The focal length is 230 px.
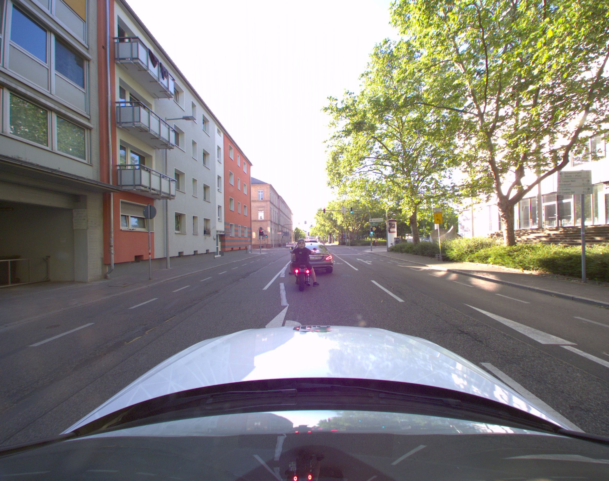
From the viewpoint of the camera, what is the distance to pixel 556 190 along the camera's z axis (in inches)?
284

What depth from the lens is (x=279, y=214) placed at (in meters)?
61.1

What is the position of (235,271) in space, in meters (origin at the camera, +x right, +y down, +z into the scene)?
(-4.00, 1.72, 12.41)

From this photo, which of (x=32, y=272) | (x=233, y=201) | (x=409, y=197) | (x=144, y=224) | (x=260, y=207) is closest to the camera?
(x=32, y=272)

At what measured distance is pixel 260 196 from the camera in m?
48.9

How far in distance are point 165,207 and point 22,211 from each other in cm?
523

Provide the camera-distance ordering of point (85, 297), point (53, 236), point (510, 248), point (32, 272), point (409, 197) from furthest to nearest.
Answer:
1. point (409, 197)
2. point (510, 248)
3. point (53, 236)
4. point (32, 272)
5. point (85, 297)

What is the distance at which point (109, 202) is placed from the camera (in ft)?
31.4

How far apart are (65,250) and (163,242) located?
13.9ft

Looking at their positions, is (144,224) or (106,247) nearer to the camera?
(106,247)

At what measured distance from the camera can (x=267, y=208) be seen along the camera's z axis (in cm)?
4863

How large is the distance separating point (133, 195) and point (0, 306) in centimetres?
641

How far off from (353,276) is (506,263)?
23.6 feet

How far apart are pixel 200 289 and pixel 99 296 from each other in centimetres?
289

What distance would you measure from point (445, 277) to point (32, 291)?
14.4 metres

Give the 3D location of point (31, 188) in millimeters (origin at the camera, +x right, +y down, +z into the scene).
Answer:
(-9189, -1641, 7550)

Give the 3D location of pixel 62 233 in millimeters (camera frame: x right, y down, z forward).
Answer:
(-9781, -233, 9062)

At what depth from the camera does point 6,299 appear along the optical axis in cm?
634

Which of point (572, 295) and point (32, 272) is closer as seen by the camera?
point (572, 295)

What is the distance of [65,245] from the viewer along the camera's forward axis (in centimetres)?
907

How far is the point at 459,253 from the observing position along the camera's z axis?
1350cm

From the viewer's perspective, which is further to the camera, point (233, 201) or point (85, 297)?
point (233, 201)

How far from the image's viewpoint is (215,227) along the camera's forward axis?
65.9ft
